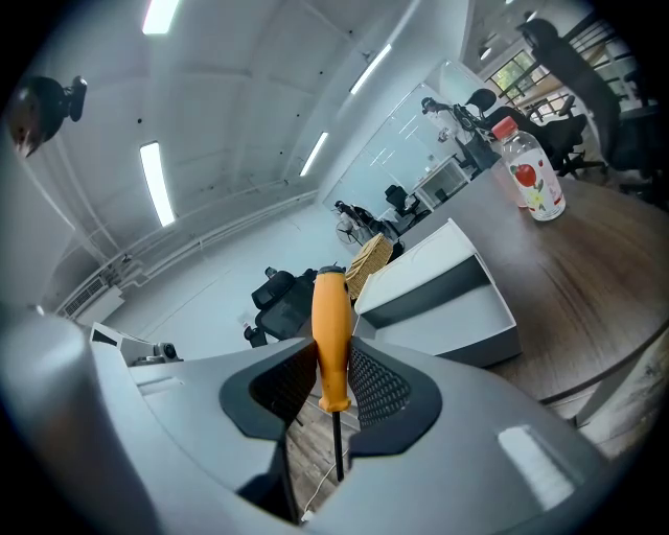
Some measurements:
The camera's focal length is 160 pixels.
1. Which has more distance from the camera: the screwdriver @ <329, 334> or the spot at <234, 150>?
The spot at <234, 150> is the farther one.
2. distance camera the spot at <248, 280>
Its depth is about 287cm.
